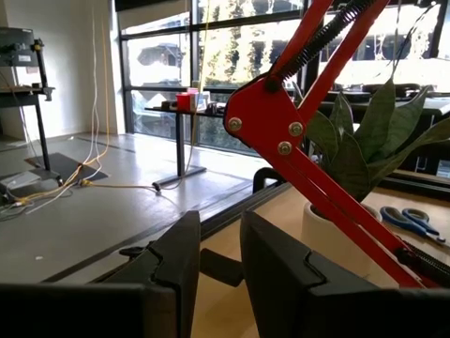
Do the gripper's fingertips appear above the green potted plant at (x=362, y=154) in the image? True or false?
false
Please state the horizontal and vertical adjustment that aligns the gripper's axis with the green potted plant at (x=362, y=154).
right: 7.6 inches / down: 1.9 inches
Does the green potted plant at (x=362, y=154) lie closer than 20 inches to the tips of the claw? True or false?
true
